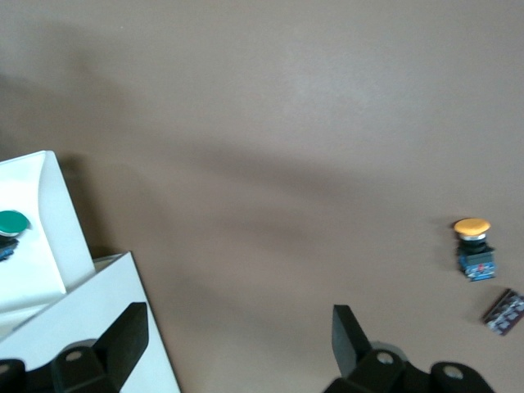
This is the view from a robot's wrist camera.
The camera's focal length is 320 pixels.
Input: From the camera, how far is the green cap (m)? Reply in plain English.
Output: In this image, the depth of the green cap is roughly 0.430 m.
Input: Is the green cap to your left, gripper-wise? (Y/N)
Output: Y
